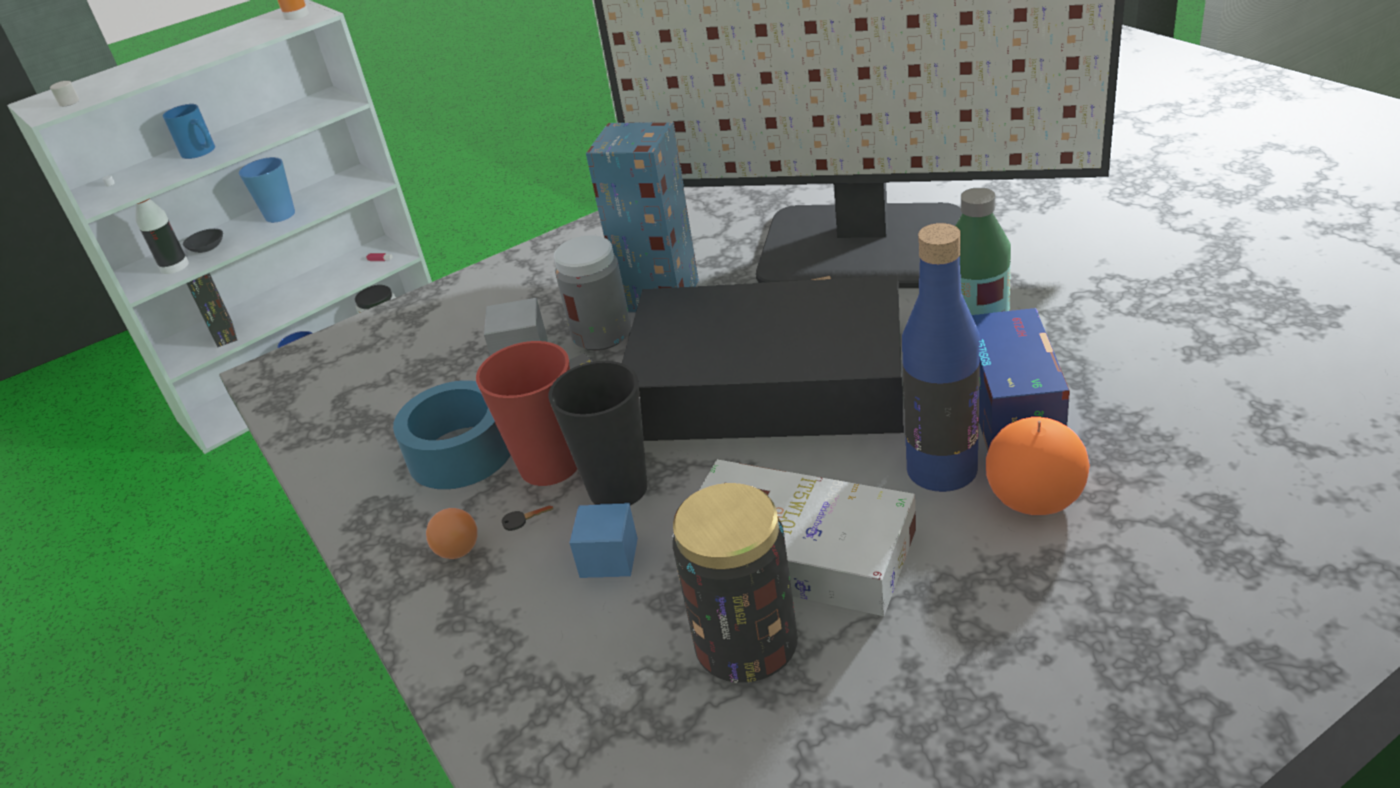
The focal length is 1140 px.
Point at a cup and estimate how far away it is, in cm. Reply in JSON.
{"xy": [604, 433], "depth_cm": 92.9}
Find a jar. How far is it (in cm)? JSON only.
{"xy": [592, 292], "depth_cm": 113.9}
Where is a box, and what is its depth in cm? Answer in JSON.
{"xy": [769, 359], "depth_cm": 102.6}
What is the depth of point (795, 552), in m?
0.86
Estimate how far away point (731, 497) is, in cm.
78.6
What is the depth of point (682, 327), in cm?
108.6
